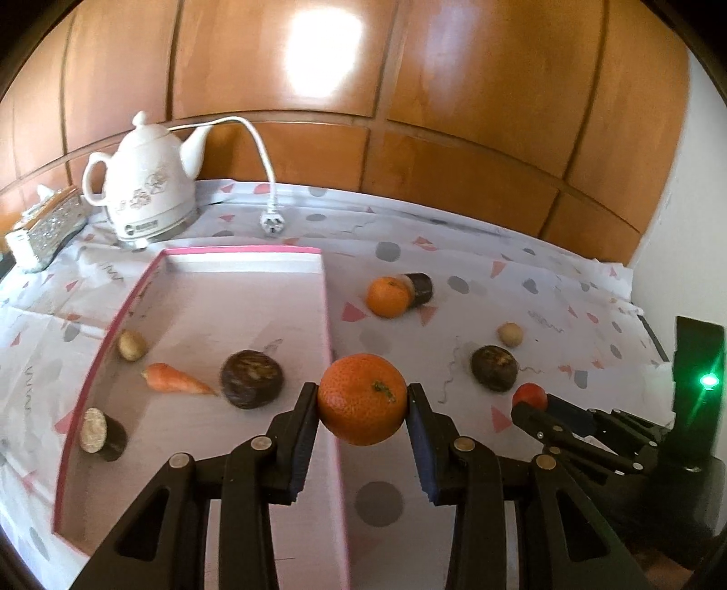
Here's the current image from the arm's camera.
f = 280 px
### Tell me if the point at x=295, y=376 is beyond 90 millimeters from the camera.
Yes

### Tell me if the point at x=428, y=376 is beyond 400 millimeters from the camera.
No

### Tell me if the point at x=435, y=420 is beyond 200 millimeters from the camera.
No

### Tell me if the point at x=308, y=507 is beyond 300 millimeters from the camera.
No

